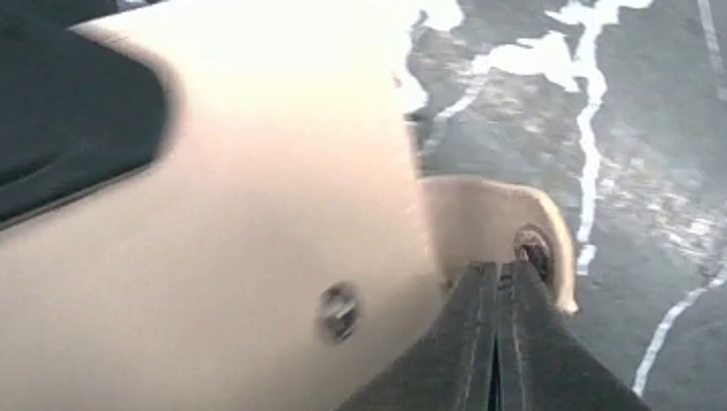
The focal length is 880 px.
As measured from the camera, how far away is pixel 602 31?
0.187 m

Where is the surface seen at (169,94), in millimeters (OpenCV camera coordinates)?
(-25, -15, 119)

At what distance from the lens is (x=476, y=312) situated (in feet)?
0.383

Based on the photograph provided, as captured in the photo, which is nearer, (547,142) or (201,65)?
(201,65)

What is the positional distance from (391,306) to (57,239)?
0.053m

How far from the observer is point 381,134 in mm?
143

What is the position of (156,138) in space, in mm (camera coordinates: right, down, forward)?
(-25, -9, 117)

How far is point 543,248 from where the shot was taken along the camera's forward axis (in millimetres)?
153

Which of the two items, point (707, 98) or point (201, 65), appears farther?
point (707, 98)

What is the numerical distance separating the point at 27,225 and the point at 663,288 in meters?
0.131

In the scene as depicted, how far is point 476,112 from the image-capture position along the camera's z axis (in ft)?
0.617

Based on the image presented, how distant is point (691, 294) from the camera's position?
0.618 feet

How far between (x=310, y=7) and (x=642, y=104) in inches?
3.44

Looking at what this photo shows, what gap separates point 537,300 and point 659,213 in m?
0.081

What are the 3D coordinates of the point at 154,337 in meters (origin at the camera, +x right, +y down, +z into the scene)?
(-0.027, 0.017, 0.124)

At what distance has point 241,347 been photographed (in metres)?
0.131

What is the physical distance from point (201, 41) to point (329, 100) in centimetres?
2.1

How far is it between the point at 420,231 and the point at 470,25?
0.060 meters

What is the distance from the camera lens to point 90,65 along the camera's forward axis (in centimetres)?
11.3

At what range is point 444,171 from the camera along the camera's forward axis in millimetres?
189
